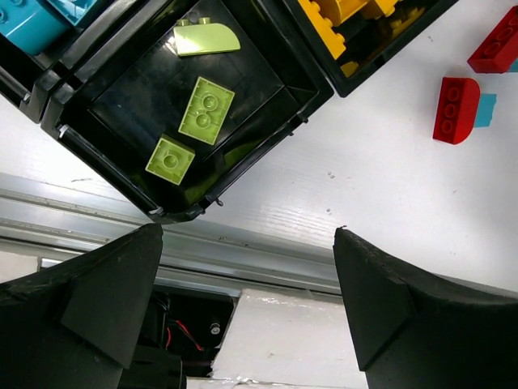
Query: If the gripper were to line up with the red lego at [459, 99], would it shift left or right?
A) left B) right
Result: B
Query: Distance between end-effector fingertips and the lime green brick at [211, 100]?
A) 15 cm B) 10 cm
Result: A
Query: Forward gap along the gripper's axis between gripper tips and the red lego at [459, 99]?
A) 37 cm B) 19 cm
Result: B
